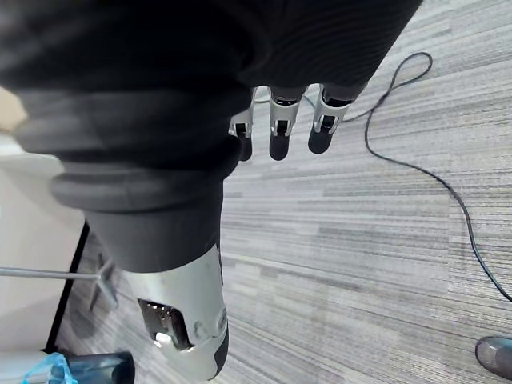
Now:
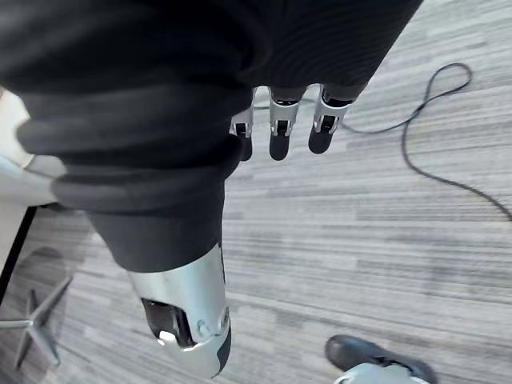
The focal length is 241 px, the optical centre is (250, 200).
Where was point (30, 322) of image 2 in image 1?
[98, 276]
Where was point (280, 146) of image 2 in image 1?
on the gripper
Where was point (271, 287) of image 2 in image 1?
[258, 248]
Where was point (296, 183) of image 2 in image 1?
[282, 167]
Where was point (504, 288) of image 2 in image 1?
[425, 249]
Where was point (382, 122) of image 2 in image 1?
[352, 112]
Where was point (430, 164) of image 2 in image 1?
[383, 147]
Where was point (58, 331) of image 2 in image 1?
[118, 283]
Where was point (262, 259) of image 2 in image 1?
[253, 228]
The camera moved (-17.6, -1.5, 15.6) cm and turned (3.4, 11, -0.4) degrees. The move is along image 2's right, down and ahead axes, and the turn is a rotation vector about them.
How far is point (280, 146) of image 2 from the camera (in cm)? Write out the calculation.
Same point in image 1: it moves with the camera, so can't triangulate
Depth by eye ≈ 18.9 cm
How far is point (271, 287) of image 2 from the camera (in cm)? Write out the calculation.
Same point in image 1: (258, 248)
Lens distortion: small
Without the rotation = (258, 248) rotated by (-3.4, -11, 0.4) degrees = (211, 264)
Parallax in x = 211 − 271 = -60 px
Pixels from centre = 211 − 250 = -39 px
Depth = (focal length × move right − pixels from centre × move ahead) ÷ parallax = (241 × (-17.6) − (-39) × 15.6) ÷ (-60) = (-4241.6 − (-608.4)) ÷ (-60) = -3633.2 ÷ (-60) = 60.6 cm
